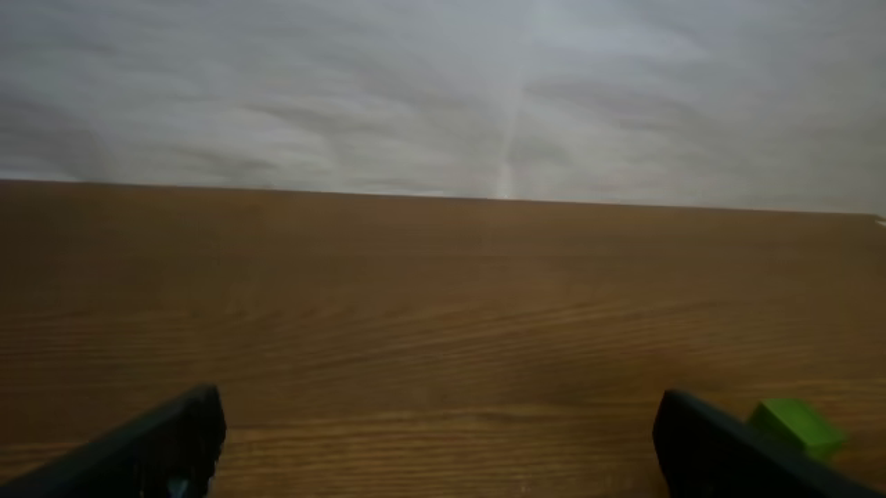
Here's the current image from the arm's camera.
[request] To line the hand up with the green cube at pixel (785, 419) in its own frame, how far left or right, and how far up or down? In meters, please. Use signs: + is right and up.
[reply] 0.228, -0.162
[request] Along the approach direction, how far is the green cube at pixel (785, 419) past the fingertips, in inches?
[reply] 6.3
